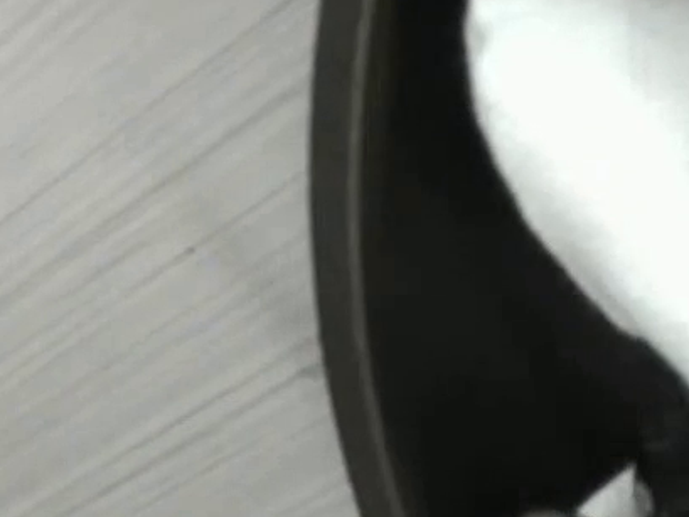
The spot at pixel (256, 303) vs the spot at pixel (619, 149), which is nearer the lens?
spot at pixel (619, 149)
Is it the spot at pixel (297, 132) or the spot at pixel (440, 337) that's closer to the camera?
spot at pixel (440, 337)
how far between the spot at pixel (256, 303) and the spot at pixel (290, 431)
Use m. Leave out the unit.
0.026
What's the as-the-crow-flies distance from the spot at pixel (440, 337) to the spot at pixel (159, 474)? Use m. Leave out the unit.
0.101
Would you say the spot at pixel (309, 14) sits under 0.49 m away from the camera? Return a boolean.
true
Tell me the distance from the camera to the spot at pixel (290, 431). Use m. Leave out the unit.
0.231
